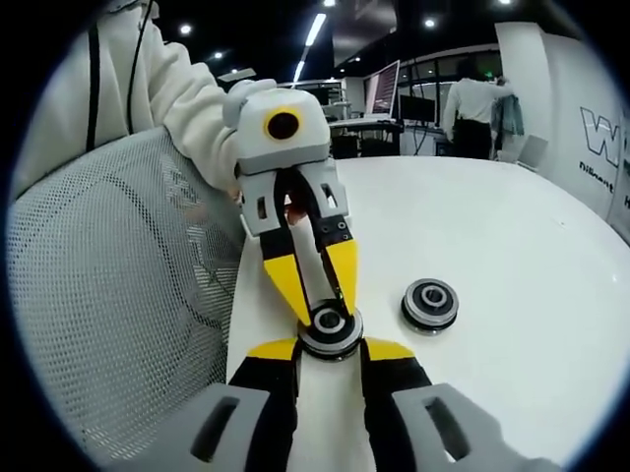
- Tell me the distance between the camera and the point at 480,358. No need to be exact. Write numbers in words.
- ninety-six millimetres
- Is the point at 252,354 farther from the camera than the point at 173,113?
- nope
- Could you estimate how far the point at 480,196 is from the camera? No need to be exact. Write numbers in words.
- three hundred twenty-two millimetres
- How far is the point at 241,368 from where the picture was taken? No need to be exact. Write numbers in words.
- seventy-four millimetres
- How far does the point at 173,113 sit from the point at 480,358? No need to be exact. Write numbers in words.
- four hundred one millimetres
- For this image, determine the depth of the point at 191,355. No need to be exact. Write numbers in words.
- one hundred twenty-six millimetres
